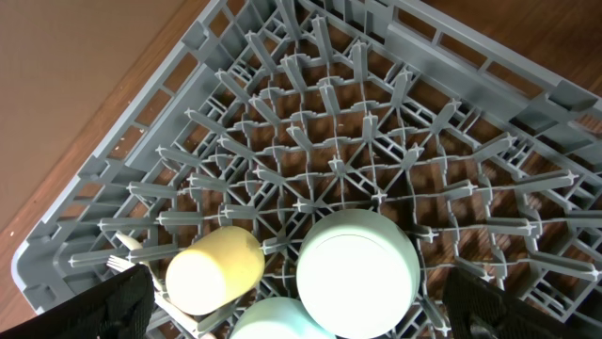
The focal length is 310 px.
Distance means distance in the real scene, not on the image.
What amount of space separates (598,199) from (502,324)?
0.348 meters

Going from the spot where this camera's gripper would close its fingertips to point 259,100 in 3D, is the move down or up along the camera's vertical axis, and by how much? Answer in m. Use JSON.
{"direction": "up", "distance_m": 0.114}

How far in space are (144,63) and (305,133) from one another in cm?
28.2

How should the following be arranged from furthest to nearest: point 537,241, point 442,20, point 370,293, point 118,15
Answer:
point 118,15
point 537,241
point 442,20
point 370,293

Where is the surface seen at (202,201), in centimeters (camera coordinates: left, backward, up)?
(12.4, -39.7, -4.2)

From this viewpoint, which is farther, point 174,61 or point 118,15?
point 118,15

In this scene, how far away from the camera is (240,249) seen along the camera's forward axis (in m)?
0.289

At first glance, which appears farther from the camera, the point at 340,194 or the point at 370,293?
the point at 340,194

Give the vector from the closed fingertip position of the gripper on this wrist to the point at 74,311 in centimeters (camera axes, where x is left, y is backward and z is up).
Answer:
(4.7, 3.0, 0.5)

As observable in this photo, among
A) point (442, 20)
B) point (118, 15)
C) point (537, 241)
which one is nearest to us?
point (442, 20)

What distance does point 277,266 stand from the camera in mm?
364

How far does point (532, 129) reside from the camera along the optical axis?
317mm

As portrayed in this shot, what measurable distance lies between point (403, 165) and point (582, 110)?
15.4 centimetres

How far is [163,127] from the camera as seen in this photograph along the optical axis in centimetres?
38.5

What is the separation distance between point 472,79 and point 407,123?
8.0cm

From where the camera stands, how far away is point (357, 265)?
257 mm

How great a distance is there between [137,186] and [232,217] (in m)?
0.113

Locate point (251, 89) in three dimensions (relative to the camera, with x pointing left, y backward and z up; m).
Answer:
(0.061, -0.404, 0.104)

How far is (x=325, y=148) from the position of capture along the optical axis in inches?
14.64

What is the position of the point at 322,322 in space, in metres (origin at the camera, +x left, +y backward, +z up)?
(-0.020, -0.259, -0.131)

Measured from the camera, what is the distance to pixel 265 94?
1.254 feet

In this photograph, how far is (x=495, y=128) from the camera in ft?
1.110

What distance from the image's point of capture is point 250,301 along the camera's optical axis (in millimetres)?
360

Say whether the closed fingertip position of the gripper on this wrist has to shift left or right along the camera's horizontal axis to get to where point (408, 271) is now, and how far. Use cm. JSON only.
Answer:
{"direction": "right", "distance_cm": 9.2}

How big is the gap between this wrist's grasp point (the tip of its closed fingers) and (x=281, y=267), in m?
0.281

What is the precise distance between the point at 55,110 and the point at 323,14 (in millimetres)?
389
